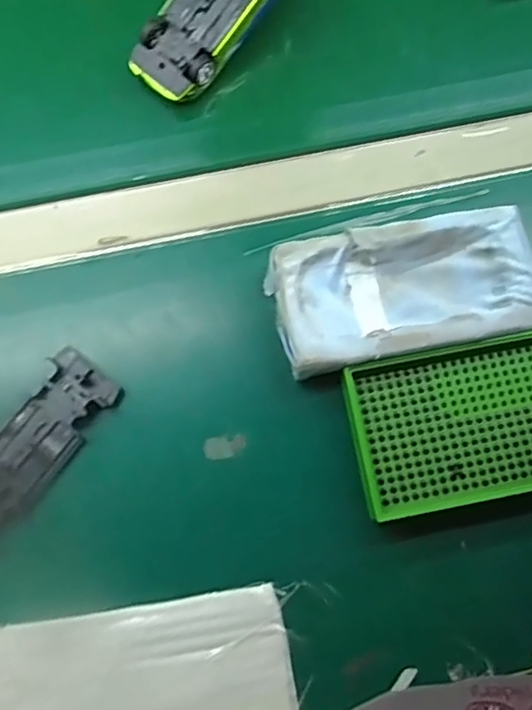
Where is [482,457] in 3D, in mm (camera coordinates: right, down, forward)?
(128, 60, 357)

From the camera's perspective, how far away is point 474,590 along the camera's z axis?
356 millimetres

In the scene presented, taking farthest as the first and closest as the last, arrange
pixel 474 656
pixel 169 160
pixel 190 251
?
pixel 169 160 → pixel 190 251 → pixel 474 656

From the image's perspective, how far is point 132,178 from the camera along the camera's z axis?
0.879 metres

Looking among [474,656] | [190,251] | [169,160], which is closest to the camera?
[474,656]

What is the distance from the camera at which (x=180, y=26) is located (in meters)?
0.406

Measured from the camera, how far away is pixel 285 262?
363 mm

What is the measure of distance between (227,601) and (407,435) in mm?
142

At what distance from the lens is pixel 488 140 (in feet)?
1.367

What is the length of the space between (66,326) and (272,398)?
13.9 cm

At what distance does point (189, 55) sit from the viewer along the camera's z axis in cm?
40.4

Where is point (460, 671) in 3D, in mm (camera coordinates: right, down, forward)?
(110, 178, 345)

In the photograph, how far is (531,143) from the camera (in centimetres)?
41.7

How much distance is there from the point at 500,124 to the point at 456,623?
32.4 cm

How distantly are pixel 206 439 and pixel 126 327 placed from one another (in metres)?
0.087

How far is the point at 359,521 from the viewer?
1.200ft

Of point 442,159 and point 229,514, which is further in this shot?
point 442,159

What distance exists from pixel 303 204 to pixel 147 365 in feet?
0.526

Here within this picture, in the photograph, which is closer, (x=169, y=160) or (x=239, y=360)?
(x=239, y=360)

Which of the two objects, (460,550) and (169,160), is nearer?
(460,550)

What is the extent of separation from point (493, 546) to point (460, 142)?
0.875 feet

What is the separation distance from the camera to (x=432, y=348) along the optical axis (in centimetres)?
35.6

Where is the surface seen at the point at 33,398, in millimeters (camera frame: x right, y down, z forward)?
(-142, 26, 373)
